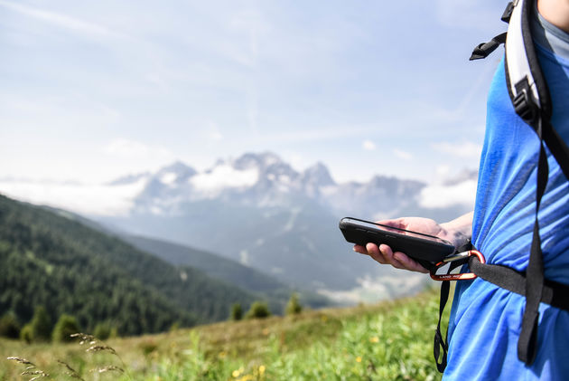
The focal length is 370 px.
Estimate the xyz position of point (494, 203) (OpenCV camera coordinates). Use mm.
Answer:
(912, 55, 1600)

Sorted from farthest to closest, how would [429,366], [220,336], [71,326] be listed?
1. [71,326]
2. [220,336]
3. [429,366]

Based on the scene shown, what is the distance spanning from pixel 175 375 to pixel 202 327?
19.6m

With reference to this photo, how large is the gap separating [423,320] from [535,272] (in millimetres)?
5875

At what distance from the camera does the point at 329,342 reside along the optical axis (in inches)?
316

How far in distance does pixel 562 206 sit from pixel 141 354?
9.35 m

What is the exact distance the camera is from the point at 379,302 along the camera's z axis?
627 inches

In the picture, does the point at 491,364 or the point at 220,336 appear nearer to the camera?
the point at 491,364

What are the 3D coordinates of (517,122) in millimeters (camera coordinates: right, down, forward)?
(919, -268, 1456)

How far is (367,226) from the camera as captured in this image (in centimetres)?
199

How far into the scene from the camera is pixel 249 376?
4.72 meters

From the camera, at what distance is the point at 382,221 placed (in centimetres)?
209

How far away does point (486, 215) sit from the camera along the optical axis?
1.67m

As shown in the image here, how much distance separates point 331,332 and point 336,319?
182 cm

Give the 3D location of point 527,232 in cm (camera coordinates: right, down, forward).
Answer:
(96, 16, 146)

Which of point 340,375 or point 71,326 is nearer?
point 340,375

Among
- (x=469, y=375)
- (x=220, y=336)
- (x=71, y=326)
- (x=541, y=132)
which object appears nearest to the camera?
(x=541, y=132)

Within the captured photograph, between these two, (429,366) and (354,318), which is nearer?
(429,366)

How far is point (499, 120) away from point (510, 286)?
26.6 inches

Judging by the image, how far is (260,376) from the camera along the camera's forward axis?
4930 millimetres

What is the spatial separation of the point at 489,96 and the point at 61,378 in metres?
5.52

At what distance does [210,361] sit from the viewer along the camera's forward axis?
5148 millimetres

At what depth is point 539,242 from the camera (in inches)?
53.1
